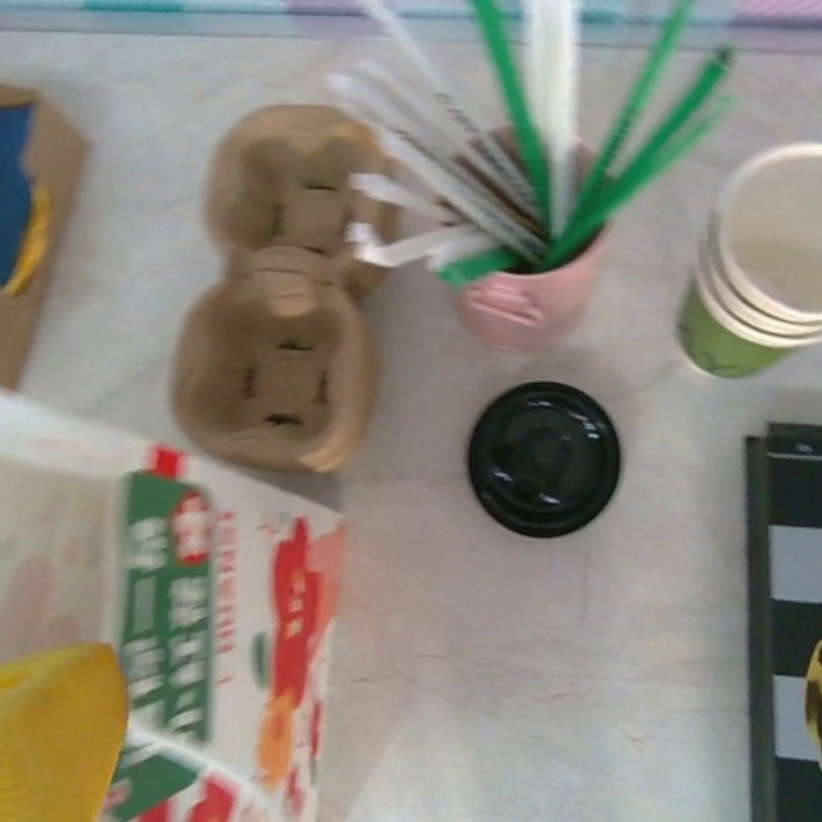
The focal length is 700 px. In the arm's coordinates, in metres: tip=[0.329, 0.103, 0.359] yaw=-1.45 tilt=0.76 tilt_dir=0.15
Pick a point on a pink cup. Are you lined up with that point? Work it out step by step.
Pink cup: pixel (519, 311)
Spot straight below the gripper: (480, 639)
Error right in the picture ≈ 0.026 m
Error up in the picture ≈ 0.177 m
Picture right, in the arm's axes = (cos(yaw), sin(yaw)) = (cos(-1.45), sin(-1.45)) = (0.121, -0.993)
Picture up, in the arm's axes = (-sin(yaw), cos(yaw)) = (0.993, 0.121)
Move = error right · picture right + error up · picture up = 0.026 · (0.121, -0.993) + 0.177 · (0.993, 0.121) = (0.179, -0.004) m
New position = tip + move = (0.329, 0.103) + (0.179, -0.004) = (0.508, 0.099) m
Length of the move = √(0.179² + (-0.004)²) = 0.179 m
Lined up (within 0.02 m)? 0.179 ≥ 0.02, so no
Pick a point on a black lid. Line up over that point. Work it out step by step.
Black lid: pixel (542, 445)
Spot straight below the gripper: (480, 639)
Error right in the picture ≈ 0.040 m
Error up in the picture ≈ 0.111 m
Picture right, in the arm's axes = (cos(yaw), sin(yaw)) = (cos(-1.45), sin(-1.45)) = (0.121, -0.993)
Picture up, in the arm's axes = (-sin(yaw), cos(yaw)) = (0.993, 0.121)
Move = error right · picture right + error up · picture up = 0.040 · (0.121, -0.993) + 0.111 · (0.993, 0.121) = (0.115, -0.026) m
New position = tip + move = (0.329, 0.103) + (0.115, -0.026) = (0.444, 0.077) m
Length of the move = √(0.115² + (-0.026)²) = 0.118 m
Already lined up (within 0.02 m)? 0.118 ≥ 0.02, so no
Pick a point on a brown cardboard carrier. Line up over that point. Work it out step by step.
Brown cardboard carrier: pixel (276, 358)
Spot straight below the gripper: (480, 639)
Error right in the picture ≈ -0.122 m
Error up in the picture ≈ 0.167 m
Picture right, in the arm's axes = (cos(yaw), sin(yaw)) = (cos(-1.45), sin(-1.45)) = (0.121, -0.993)
Picture up, in the arm's axes = (-sin(yaw), cos(yaw)) = (0.993, 0.121)
Move = error right · picture right + error up · picture up = -0.122 · (0.121, -0.993) + 0.167 · (0.993, 0.121) = (0.151, 0.141) m
New position = tip + move = (0.329, 0.103) + (0.151, 0.141) = (0.480, 0.244) m
Length of the move = √(0.151² + 0.141²) = 0.207 m
Already lined up (within 0.02 m)? 0.207 ≥ 0.02, so no
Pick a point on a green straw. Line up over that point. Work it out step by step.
Green straw: pixel (490, 18)
Spot straight below the gripper: (480, 639)
Error right in the picture ≈ 0.011 m
Error up in the picture ≈ 0.276 m
Picture right, in the arm's axes = (cos(yaw), sin(yaw)) = (cos(-1.45), sin(-1.45)) = (0.121, -0.993)
Picture up, in the arm's axes = (-sin(yaw), cos(yaw)) = (0.993, 0.121)
Move = error right · picture right + error up · picture up = 0.011 · (0.121, -0.993) + 0.276 · (0.993, 0.121) = (0.275, 0.022) m
New position = tip + move = (0.329, 0.103) + (0.275, 0.022) = (0.604, 0.125) m
Length of the move = √(0.275² + 0.022²) = 0.276 m
Already lined up (within 0.02 m)? 0.276 ≥ 0.02, so no
